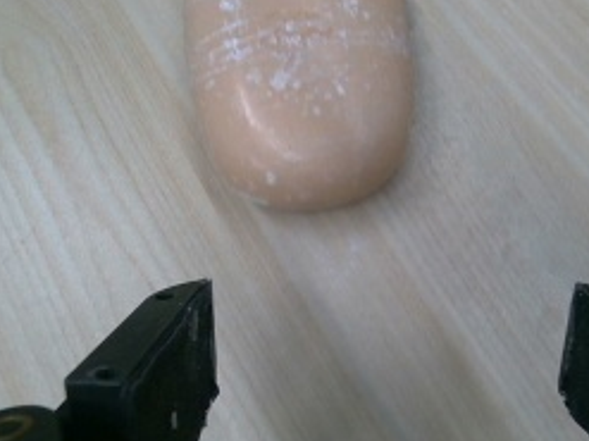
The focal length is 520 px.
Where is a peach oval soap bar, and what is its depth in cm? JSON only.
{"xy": [299, 51], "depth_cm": 12.2}
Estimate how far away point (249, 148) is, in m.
0.123
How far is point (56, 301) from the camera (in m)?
0.142
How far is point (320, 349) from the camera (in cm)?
13.7
